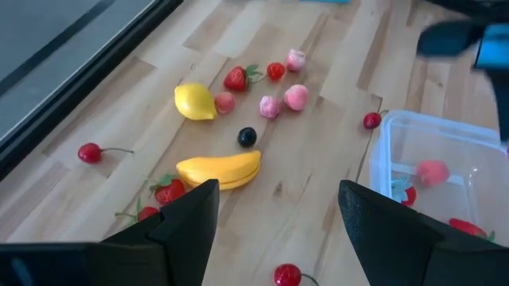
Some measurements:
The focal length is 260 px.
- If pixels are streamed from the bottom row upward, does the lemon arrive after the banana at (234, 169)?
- yes
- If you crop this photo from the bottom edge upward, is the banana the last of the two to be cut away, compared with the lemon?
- no
